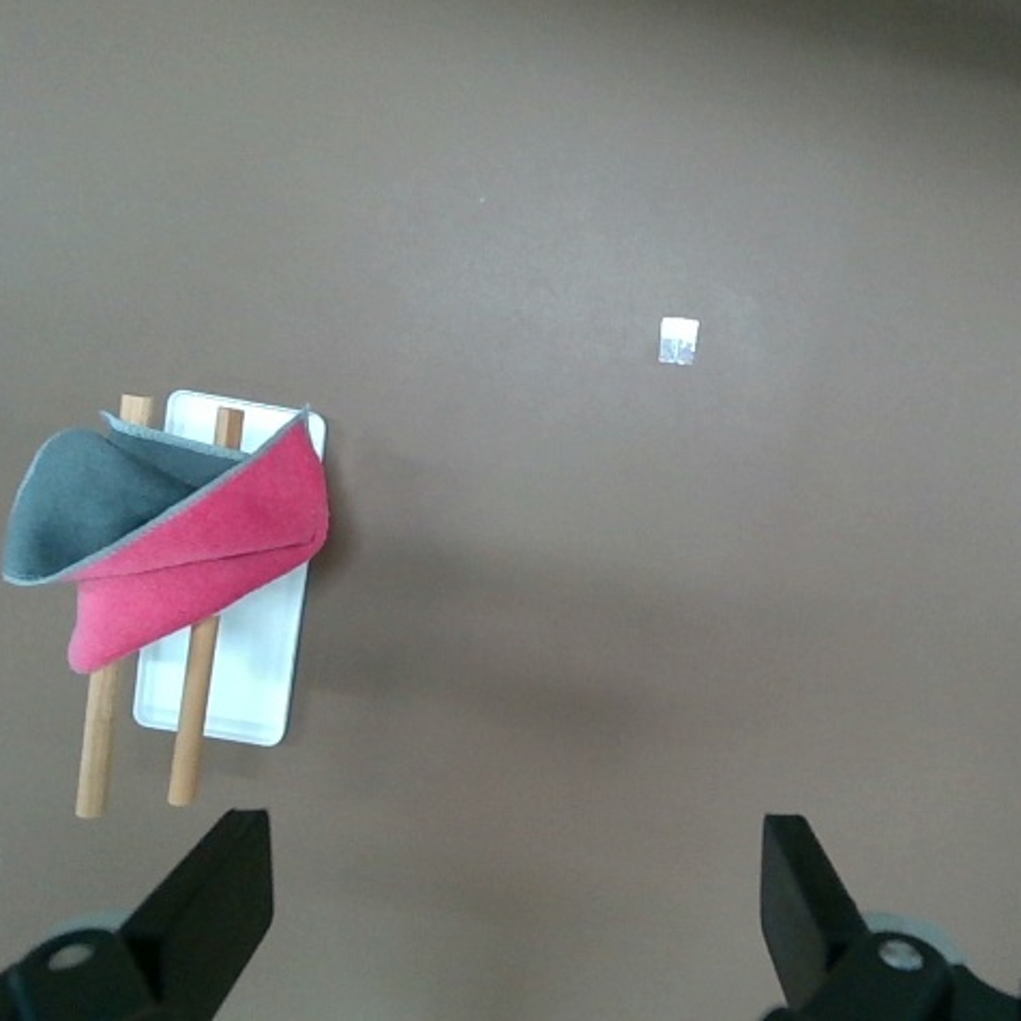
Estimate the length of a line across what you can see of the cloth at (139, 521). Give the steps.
Actual span ≈ 17.8 cm
Opposite edges: (12, 582), (310, 441)
Span in the image = √((310 − 12)² + (582 − 441)²) = 330 px
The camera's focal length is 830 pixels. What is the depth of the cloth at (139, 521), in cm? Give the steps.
Distance = focal length × actual span / span in the image = 830 × 17.8 / 330 = 44.8 cm
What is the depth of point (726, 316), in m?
0.574
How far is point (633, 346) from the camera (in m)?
0.575
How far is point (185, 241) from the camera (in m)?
0.556
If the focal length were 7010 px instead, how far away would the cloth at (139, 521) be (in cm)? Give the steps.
Distance = focal length × actual span / span in the image = 7010 × 17.8 / 330 = 378.1 cm
